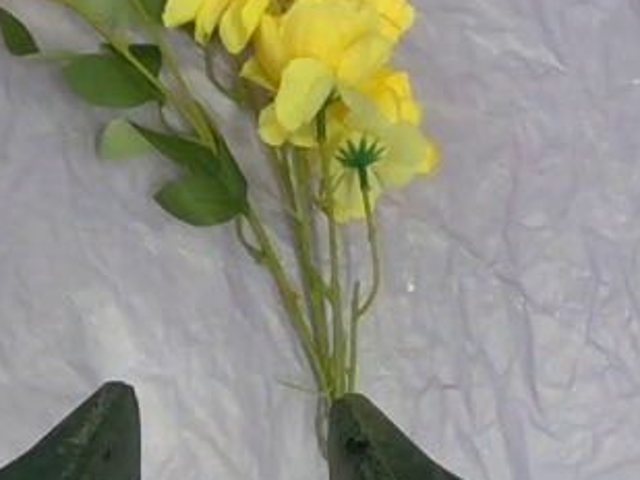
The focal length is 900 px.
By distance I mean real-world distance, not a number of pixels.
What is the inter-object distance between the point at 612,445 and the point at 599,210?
0.115 meters

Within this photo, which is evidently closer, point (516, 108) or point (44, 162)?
point (44, 162)

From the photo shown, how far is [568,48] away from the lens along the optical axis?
0.456m

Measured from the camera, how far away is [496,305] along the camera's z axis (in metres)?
0.430

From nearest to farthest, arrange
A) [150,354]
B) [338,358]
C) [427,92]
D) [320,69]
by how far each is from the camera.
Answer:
[320,69] → [150,354] → [338,358] → [427,92]

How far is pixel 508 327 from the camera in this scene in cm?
43.1

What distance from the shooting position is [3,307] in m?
0.348

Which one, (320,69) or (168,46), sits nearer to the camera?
(320,69)

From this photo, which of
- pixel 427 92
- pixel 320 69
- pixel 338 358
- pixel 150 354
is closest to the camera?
pixel 320 69

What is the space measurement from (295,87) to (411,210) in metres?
0.107

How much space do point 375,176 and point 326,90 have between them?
0.185 feet

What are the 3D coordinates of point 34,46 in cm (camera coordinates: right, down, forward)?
(-11.7, -7.9, 36.0)

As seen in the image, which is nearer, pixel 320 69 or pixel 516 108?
pixel 320 69

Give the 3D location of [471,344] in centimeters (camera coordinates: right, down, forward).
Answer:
(7.0, 5.0, 42.5)

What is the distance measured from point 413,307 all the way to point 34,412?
0.177 metres

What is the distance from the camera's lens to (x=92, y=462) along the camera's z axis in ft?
0.334

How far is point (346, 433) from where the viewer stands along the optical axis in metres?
0.121

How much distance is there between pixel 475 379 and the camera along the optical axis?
423 millimetres

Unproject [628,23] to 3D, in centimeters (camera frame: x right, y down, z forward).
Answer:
(15.3, -10.7, 46.8)

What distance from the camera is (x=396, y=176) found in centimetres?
39.3

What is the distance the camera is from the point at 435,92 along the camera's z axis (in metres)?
0.434

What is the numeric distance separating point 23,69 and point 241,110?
94 millimetres

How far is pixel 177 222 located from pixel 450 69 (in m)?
0.153
